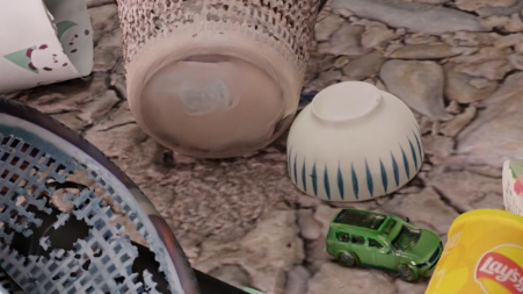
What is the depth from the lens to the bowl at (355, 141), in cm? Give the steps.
Edges: (287, 143), (422, 143)
Actual size parallel to the image plane ≈ 11.6 cm
Apparent size = 422 - 287 = 135 px
Focal length ≈ 1060 px
Distance from the camera = focal length · actual size / apparent size = 1060 · 11.6 / 135 = 91.1 cm
